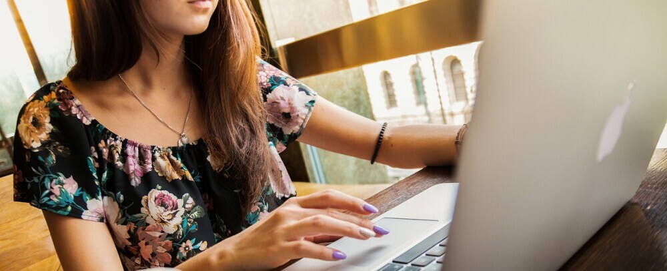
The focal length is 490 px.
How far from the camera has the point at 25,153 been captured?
78 cm

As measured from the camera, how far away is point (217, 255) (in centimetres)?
61

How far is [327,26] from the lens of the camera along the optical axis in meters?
2.62

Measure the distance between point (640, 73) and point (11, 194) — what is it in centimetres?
154

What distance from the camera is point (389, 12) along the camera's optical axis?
5.66ft

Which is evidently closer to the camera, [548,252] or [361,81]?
[548,252]

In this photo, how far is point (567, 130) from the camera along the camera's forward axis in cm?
27

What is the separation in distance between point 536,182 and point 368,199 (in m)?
0.47

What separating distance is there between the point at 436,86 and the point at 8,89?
8.04 ft

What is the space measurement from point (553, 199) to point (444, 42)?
1.38m

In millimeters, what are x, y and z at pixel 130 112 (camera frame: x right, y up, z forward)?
(-372, 42, 891)

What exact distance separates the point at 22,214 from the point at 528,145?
1.46m

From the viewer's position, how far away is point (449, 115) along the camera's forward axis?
369cm

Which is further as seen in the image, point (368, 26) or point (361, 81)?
point (361, 81)

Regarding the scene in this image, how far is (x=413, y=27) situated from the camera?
1.66m

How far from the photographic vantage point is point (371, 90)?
2682mm

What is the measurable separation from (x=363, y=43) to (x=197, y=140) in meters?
1.07

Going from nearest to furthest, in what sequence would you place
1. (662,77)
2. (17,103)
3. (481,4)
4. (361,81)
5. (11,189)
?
(481,4), (662,77), (11,189), (17,103), (361,81)

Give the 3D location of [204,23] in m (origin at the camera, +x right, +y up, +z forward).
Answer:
(-0.23, 0.20, 0.85)

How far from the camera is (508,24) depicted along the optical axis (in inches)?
8.0

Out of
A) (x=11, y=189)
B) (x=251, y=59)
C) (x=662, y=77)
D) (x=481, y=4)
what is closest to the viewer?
(x=481, y=4)

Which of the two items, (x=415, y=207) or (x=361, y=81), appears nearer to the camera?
(x=415, y=207)

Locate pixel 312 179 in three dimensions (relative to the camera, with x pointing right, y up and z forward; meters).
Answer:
(-0.12, -0.25, 2.70)
